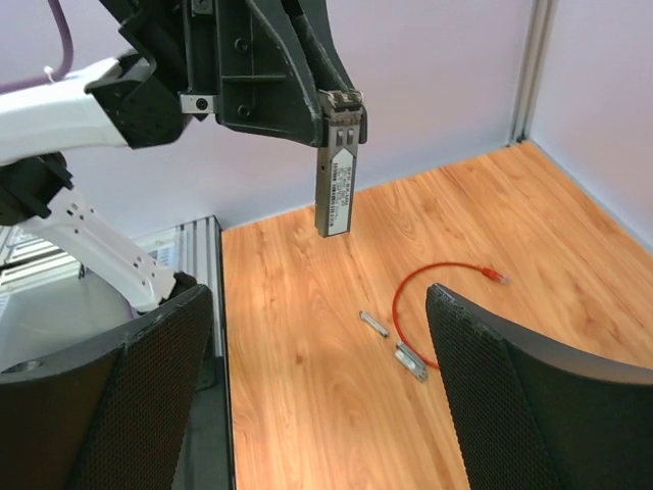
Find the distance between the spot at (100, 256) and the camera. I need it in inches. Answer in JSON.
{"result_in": 19.3}
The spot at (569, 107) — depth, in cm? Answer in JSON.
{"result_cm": 74.5}
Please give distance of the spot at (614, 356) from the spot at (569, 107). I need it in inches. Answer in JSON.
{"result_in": 18.5}
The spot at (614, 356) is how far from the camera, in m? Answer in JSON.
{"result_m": 0.535}
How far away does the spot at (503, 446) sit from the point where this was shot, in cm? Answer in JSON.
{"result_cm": 8.8}
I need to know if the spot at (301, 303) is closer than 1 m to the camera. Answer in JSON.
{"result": true}
